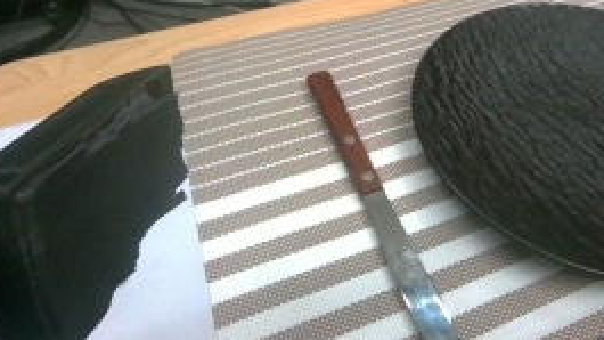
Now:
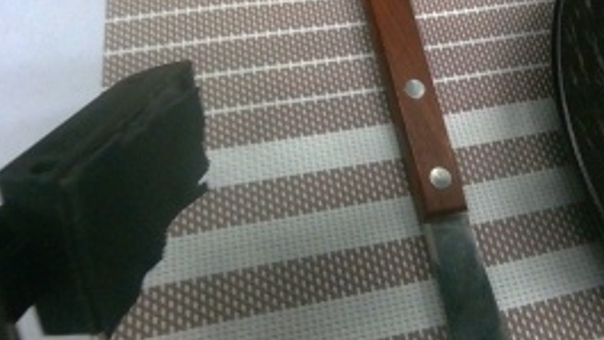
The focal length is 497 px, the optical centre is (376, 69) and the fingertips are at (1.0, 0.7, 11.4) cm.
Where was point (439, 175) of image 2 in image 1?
[367, 174]
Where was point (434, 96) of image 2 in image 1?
[361, 143]
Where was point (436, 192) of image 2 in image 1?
[366, 183]
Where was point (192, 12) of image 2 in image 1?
[221, 128]
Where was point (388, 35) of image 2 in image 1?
[333, 119]
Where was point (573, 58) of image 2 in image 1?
[423, 109]
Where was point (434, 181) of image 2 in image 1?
[364, 178]
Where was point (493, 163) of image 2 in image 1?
[397, 171]
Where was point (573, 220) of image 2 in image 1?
[441, 189]
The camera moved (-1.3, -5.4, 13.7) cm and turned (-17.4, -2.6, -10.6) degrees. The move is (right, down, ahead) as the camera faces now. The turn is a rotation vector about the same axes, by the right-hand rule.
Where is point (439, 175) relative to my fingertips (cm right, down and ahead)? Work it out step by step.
In image 1: (367, 174)
Lens distortion: small
With the camera's turn undone = (367, 174) rotated by (17.4, 2.6, 10.6) degrees = (385, 21)
Shift in y = 21 - 175 = -154 px
Pixels from centre = 21 - 69 = -48 px
Depth = (focal length × move down - pixels from centre × move ahead) / shift = (497 × (-5.4) - (-48) × 13.7) / (-154) = (-2683.8 - (-657.6)) / (-154) = -2026.2 / (-154) = 13.2 cm
Right of the camera = (x - centre x) × depth / focal length = (439 - 376) × 13.2 / 497 = 1.7 cm
Down from the camera = (y - centre y) × depth / focal length = (175 - 69) × 13.2 / 497 = 2.8 cm
From the fingertips = (right, down, depth) - fingertips = (1.7, 2.8, 13.2) - (1.0, 0.7, 11.4) = (0.7, 2.1, 1.8) cm
If I closed now, would that point be between the fingertips? no
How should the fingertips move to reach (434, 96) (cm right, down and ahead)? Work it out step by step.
In image 1: (361, 143)
Lens distortion: small
With the camera's turn undone = (361, 143) rotated by (17.4, 2.6, 10.6) degrees = (384, -10)
Shift in y = -10 - 96 = -106 px
Pixels from centre = -10 - 69 = -79 px
Depth = (focal length × move down - pixels from centre × move ahead) / shift = (497 × (-5.4) - (-79) × 13.7) / (-106) = (-2683.8 - (-1082.3)) / (-106) = -1601.5 / (-106) = 15.1 cm
Right of the camera = (x - centre x) × depth / focal length = (434 - 376) × 15.1 / 497 = 1.8 cm
Down from the camera = (y - centre y) × depth / focal length = (96 - 69) × 15.1 / 497 = 0.8 cm
From the fingertips = (right, down, depth) - fingertips = (1.8, 0.8, 15.1) - (1.0, 0.7, 11.4) = (0.8, 0.1, 3.7) cm
If I closed now, would that point be between the fingertips? no
